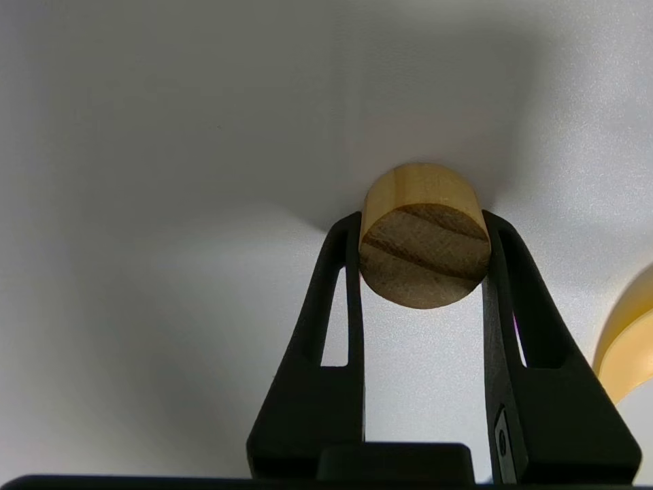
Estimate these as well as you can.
How wide is the wood block seen at (424, 239), for grasping purposes? Answer in m.

0.03m

